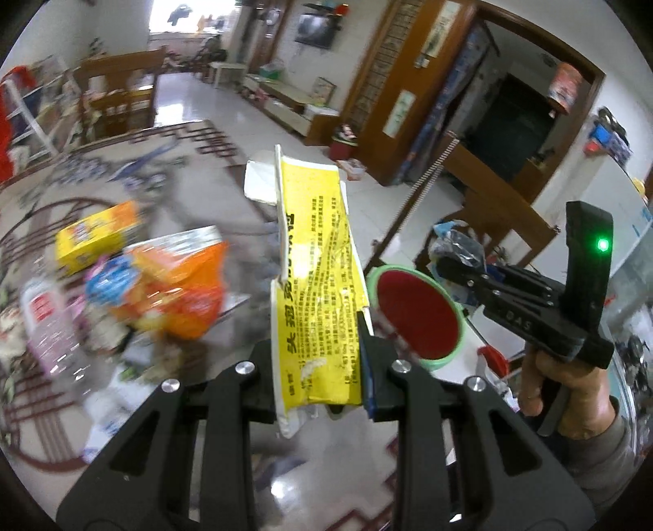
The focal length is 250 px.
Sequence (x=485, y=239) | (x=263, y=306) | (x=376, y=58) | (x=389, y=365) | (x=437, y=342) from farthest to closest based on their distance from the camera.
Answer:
(x=376, y=58)
(x=485, y=239)
(x=437, y=342)
(x=263, y=306)
(x=389, y=365)

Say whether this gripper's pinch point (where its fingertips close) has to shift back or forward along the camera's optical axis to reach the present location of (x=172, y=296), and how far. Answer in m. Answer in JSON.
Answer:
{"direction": "forward", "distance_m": 0.047}

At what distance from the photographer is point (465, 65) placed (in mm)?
1566

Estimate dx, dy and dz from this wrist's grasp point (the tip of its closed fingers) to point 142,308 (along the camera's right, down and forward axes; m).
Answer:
(-0.142, 0.005, 0.024)

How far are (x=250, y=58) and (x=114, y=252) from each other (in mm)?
4632

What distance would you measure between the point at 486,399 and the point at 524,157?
4.031 meters

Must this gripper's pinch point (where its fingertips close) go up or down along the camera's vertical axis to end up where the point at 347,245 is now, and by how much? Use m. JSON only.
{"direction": "up", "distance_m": 0.040}

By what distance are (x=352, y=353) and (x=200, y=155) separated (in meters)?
0.523

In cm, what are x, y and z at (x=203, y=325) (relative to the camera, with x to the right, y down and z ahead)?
(-11.6, 6.5, 21.4)

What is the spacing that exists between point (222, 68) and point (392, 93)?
122.49 inches

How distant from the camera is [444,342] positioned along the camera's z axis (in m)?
0.500

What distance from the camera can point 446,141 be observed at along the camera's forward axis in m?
0.587

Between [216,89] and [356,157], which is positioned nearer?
[356,157]

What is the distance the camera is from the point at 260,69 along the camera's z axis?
2882 millimetres

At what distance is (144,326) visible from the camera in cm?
15.9

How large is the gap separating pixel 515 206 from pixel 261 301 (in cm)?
64.2

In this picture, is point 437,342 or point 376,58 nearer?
point 437,342

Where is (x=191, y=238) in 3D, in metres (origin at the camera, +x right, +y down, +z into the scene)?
(-0.149, -0.021, 0.252)

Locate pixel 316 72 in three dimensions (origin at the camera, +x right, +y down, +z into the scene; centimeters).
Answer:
(-11.0, -224.4, 247.4)

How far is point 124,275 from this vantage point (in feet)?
0.487

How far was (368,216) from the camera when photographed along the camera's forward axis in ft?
6.312

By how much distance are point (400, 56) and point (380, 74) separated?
28.8cm

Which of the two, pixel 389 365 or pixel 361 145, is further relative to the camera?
pixel 361 145

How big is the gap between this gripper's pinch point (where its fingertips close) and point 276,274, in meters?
0.208

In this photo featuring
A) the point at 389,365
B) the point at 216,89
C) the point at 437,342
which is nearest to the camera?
the point at 389,365

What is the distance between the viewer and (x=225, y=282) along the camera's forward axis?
292 mm

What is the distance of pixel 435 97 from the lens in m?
1.786
